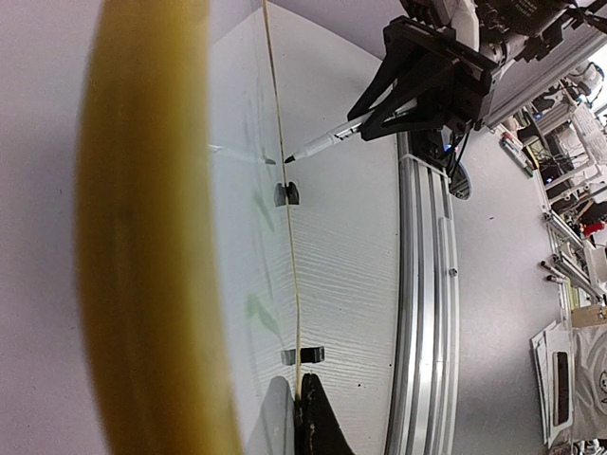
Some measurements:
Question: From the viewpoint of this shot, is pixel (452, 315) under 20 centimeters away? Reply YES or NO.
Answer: NO.

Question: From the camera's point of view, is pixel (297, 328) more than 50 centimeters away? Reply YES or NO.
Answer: NO.

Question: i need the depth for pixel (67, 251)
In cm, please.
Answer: Depth: 22.6 centimeters.

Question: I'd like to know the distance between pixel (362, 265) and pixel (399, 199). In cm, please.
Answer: About 12.8 centimeters apart.

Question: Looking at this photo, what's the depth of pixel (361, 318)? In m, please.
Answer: 0.325 meters, roughly.

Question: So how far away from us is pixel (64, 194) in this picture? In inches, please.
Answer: The camera is 9.5 inches from pixel (64, 194).

